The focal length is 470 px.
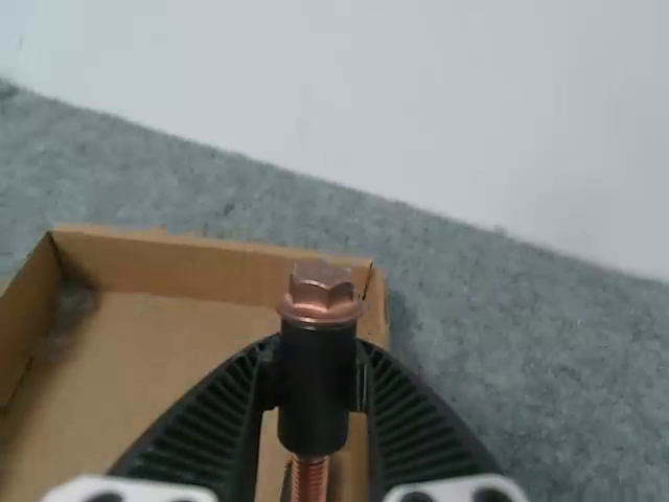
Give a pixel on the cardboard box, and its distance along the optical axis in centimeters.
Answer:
(188,255), 26.1 centimeters

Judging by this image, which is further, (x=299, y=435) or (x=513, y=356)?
(x=513, y=356)

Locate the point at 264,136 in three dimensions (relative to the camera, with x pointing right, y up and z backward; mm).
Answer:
(-52, 88, -379)

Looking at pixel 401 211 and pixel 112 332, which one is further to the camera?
pixel 401 211

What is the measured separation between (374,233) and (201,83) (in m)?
0.17

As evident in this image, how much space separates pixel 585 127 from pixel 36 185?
371 millimetres

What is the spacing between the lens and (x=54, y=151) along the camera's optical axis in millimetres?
363

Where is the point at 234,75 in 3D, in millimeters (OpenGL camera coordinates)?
(-70, 126, -350)

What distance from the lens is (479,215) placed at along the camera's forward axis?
372mm

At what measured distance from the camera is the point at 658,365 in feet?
0.98

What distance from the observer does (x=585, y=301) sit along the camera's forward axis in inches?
12.63

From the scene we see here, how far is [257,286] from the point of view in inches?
10.82

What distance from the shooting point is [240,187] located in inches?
14.17

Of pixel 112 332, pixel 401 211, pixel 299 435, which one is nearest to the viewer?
pixel 299 435

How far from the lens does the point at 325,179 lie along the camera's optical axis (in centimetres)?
37.6

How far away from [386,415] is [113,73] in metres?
0.37

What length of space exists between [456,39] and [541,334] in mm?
191

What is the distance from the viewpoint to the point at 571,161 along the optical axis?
12.54 inches
